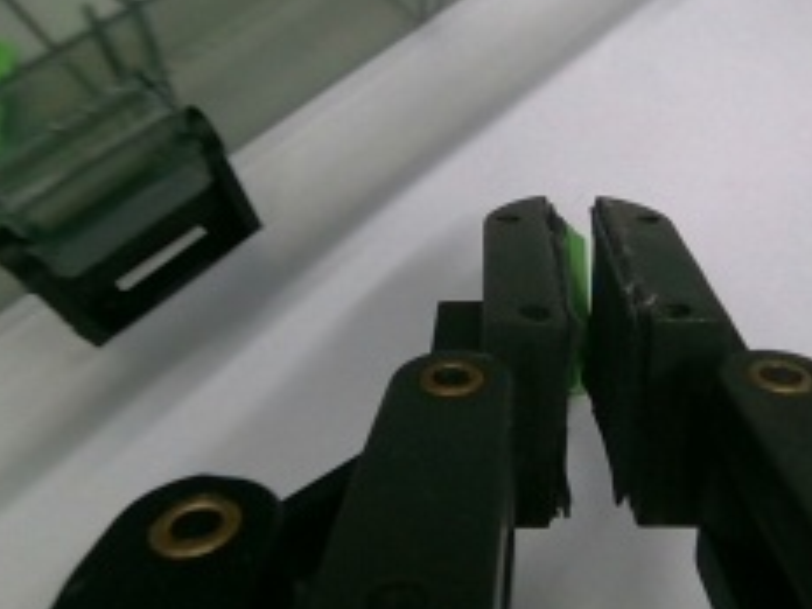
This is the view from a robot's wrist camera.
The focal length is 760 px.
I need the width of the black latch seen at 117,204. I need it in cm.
approx. 2.6 cm
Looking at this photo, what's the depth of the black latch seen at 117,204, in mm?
approx. 86 mm
